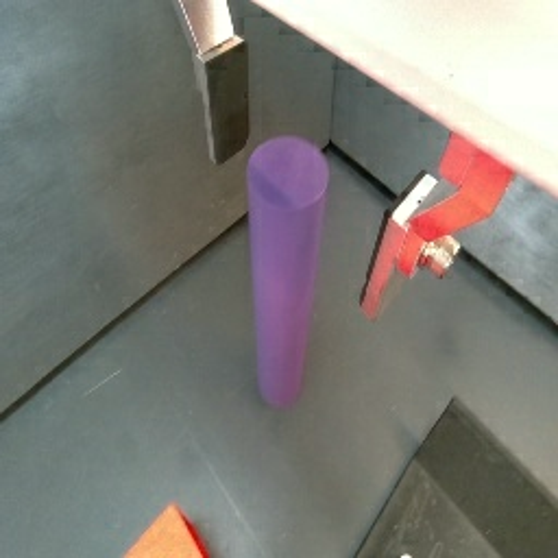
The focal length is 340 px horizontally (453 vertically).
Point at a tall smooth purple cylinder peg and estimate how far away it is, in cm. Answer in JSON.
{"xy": [288, 177], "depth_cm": 13.2}
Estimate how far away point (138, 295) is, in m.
0.276
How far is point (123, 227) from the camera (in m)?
0.268
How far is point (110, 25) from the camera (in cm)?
25.6
